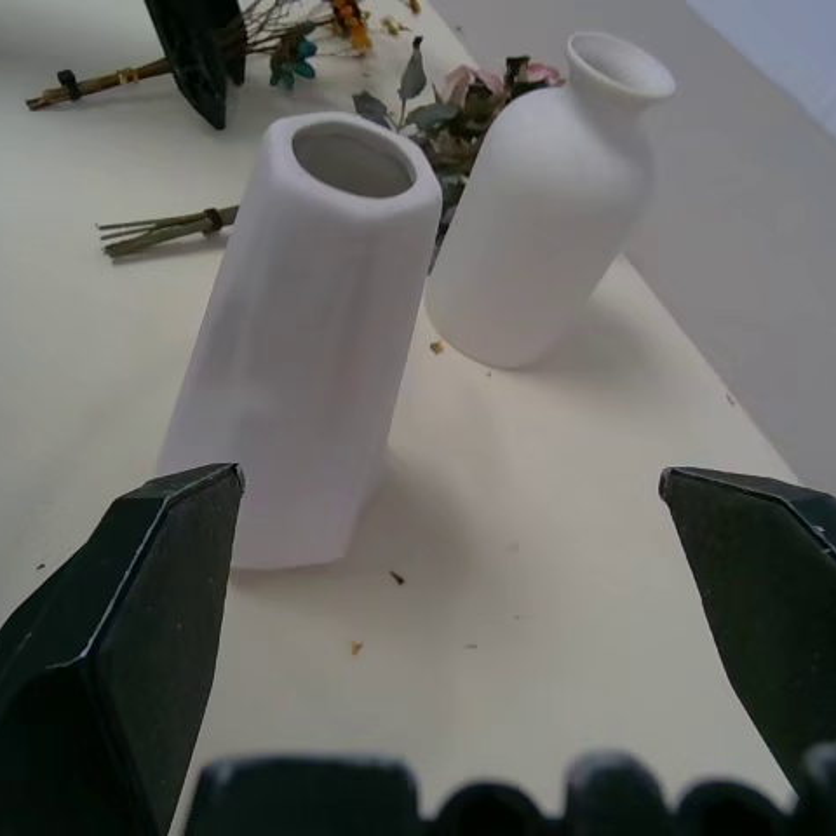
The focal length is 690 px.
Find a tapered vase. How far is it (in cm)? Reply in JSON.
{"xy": [307, 333], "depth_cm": 16.7}
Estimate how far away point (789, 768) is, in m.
0.074
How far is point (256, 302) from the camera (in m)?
0.166
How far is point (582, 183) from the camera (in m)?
0.273
